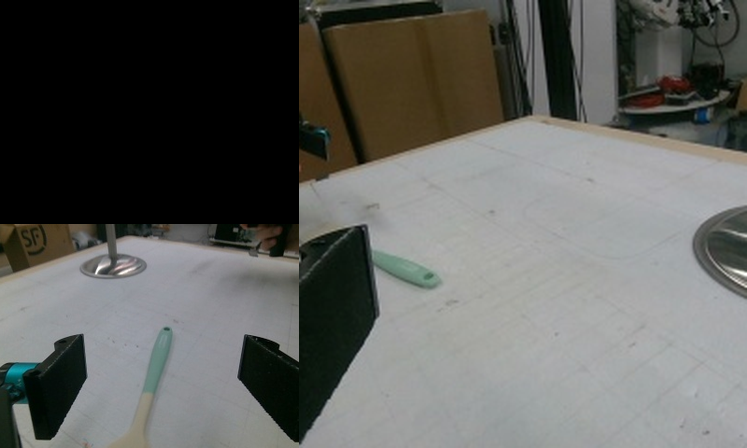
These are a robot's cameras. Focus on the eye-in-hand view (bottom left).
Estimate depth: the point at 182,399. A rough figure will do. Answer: 0.18 metres
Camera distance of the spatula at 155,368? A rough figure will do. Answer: 0.21 metres
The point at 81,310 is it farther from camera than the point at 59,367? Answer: yes
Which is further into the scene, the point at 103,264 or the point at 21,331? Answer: the point at 103,264
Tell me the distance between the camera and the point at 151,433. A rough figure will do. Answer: 0.16 metres
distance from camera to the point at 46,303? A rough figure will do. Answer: 0.32 metres
